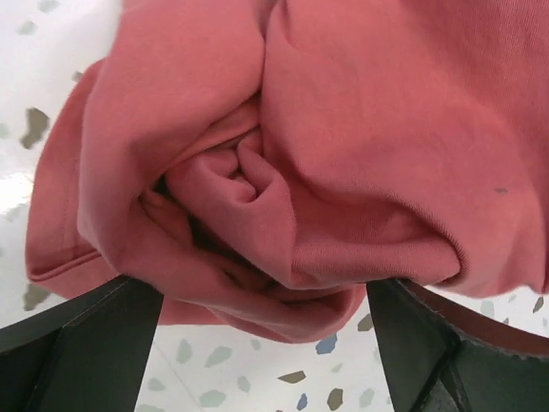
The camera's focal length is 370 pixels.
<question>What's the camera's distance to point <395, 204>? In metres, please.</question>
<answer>Roughly 0.118 m.</answer>
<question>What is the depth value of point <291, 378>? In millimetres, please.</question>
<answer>Roughly 237 mm.</answer>
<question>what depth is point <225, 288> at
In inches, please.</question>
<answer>Roughly 5.0 in.</answer>
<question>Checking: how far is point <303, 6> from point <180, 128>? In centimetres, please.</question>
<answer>Roughly 6.6 cm.</answer>
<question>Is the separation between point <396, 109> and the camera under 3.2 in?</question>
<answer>No.</answer>
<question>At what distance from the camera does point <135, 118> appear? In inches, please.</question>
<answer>Roughly 4.4 in.</answer>
